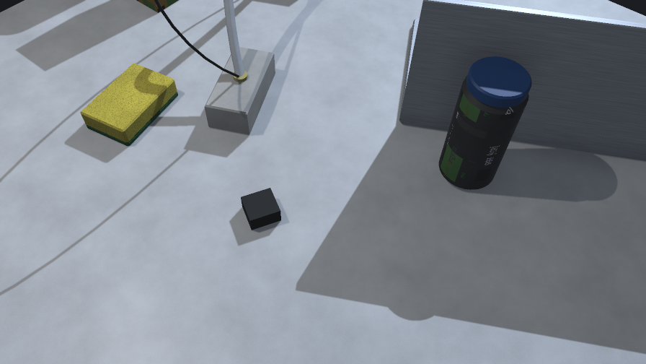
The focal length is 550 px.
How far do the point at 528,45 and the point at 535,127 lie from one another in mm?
136

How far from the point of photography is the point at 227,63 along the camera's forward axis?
0.712 meters

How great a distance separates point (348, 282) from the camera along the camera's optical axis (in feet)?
1.881

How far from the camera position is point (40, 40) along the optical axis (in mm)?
794

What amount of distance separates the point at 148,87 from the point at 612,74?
0.539m

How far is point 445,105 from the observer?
0.660m

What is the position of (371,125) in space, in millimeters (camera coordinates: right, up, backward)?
(63, 73, -707)

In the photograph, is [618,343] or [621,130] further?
[621,130]

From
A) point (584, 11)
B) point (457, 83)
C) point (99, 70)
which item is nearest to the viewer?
point (457, 83)

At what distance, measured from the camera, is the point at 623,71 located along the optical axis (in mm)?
563

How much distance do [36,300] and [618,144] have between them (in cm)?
67.6

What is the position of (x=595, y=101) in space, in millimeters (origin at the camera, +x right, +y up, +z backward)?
(302, 89, -608)

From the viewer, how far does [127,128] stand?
0.659 metres

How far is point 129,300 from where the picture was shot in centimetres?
55.6

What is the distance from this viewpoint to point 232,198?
0.634m

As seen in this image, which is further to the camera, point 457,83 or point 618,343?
point 457,83

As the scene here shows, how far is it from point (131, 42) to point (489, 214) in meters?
0.552

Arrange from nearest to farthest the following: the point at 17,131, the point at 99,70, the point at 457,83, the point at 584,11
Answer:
1. the point at 457,83
2. the point at 17,131
3. the point at 99,70
4. the point at 584,11

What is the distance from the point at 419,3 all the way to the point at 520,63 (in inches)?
12.96

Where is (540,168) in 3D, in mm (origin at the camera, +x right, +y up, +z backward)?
(266, 16, -670)

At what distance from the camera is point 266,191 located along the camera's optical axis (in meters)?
0.617

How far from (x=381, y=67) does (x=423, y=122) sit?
126 mm

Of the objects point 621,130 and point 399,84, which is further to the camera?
point 399,84
